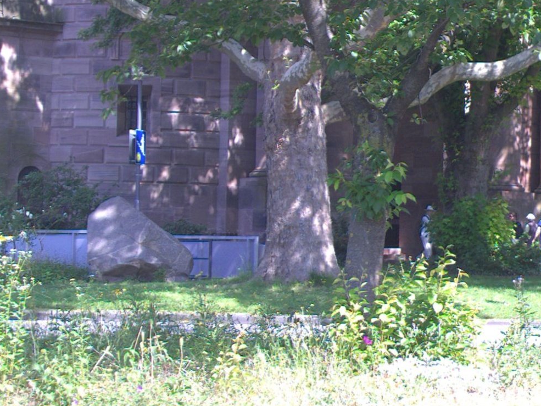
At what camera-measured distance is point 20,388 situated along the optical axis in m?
11.4

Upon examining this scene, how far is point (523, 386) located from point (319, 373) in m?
1.42

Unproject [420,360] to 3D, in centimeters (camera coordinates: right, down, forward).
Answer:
(108, 112, 1344)

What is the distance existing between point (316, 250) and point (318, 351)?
58.4 ft

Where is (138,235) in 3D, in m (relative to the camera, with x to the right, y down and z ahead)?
(-2.31, 0.56, 33.29)

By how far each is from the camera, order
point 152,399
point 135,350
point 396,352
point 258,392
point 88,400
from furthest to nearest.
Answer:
point 135,350
point 396,352
point 258,392
point 88,400
point 152,399

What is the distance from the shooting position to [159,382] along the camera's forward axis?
40.4ft

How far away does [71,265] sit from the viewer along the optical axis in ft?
114

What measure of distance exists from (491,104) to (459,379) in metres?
30.2

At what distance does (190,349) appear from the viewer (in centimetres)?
1378

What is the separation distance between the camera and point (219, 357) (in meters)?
13.5

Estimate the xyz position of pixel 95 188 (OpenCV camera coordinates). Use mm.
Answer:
(-4265, -360, 46106)

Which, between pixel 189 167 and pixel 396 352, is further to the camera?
pixel 189 167

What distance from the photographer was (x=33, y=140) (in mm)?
51171

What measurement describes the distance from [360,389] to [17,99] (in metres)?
40.2

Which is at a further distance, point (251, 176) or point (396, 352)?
point (251, 176)

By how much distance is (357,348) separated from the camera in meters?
12.9

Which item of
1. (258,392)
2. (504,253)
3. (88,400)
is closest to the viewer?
(88,400)

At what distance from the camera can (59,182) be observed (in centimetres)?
4618

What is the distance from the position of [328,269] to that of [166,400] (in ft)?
66.8

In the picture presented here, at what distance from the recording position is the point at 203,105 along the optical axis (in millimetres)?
51271

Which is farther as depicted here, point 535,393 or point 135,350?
point 135,350

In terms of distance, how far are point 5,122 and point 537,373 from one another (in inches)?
1546
